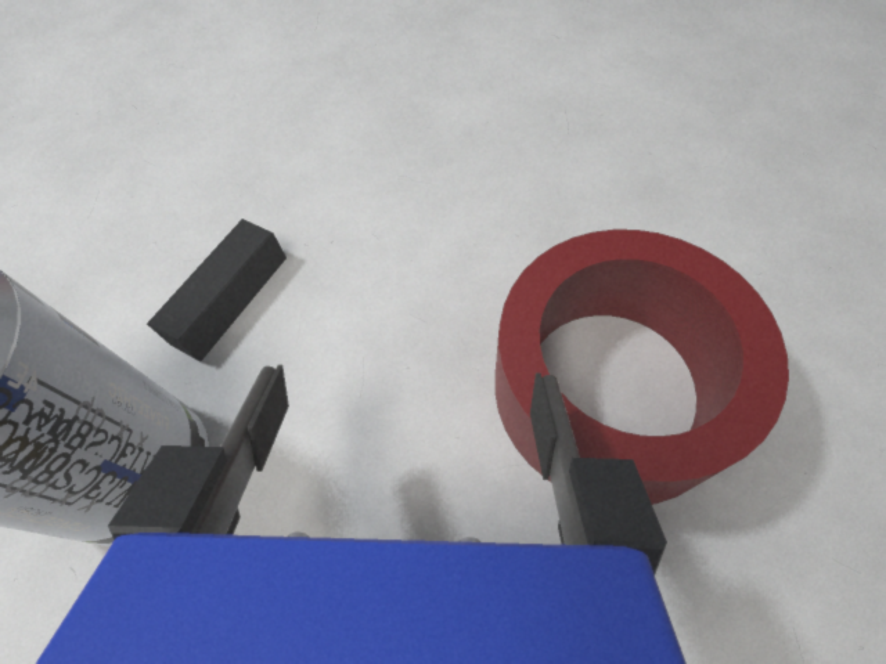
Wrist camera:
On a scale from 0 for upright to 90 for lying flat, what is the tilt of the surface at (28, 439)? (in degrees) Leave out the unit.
0
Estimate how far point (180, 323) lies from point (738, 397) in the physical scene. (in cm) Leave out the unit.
24
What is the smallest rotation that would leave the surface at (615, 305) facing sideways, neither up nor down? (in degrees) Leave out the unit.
0
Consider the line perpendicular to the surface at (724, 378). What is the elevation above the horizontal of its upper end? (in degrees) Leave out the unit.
0
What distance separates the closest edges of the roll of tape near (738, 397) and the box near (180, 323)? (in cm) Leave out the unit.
13
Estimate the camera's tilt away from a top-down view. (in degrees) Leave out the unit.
28
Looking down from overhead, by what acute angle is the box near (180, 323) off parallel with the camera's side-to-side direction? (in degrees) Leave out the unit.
61
